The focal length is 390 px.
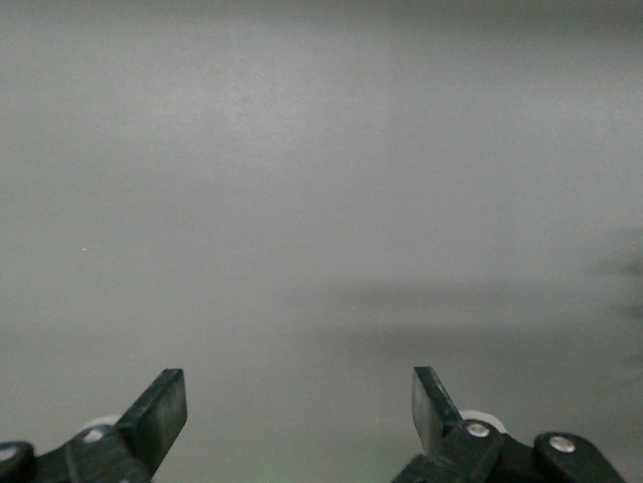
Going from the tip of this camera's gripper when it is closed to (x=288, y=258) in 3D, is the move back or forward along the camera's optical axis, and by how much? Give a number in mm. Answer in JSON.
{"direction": "forward", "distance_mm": 391}

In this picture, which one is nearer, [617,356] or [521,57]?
[521,57]

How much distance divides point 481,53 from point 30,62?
600 millimetres

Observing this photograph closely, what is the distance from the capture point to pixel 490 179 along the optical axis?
1.769 feet

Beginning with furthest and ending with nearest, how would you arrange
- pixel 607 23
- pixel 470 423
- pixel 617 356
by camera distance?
1. pixel 617 356
2. pixel 607 23
3. pixel 470 423

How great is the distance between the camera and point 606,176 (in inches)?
21.22

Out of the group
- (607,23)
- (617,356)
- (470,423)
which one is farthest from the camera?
(617,356)

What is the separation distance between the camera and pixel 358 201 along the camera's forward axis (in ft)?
1.782

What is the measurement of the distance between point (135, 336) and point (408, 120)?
500mm

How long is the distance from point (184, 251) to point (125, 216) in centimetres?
9.5

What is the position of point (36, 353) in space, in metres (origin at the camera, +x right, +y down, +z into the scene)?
(-0.430, 0.161, 0.576)

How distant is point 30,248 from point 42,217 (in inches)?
1.91

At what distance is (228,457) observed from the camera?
0.603 m

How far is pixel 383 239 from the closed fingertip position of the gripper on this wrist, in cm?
40.5

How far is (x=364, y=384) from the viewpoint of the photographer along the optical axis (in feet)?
1.917

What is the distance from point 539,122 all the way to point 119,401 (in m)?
0.731

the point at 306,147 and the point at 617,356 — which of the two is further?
the point at 617,356

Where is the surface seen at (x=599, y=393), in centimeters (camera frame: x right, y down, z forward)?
(41.9, 22.5, 58.8)

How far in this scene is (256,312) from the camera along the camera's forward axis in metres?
0.567

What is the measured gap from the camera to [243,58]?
514mm

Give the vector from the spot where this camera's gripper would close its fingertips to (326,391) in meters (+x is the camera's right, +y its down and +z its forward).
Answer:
(0.012, 0.158, 0.422)

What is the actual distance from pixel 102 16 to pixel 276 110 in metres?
0.255

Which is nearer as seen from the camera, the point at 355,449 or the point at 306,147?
the point at 306,147

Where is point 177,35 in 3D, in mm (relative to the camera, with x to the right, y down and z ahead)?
(-194, -277, 509)

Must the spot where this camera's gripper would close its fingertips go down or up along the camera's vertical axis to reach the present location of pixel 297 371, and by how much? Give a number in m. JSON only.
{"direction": "down", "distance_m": 0.126}

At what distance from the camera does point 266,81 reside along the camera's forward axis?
51.9cm

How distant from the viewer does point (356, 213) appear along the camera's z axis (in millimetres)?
546
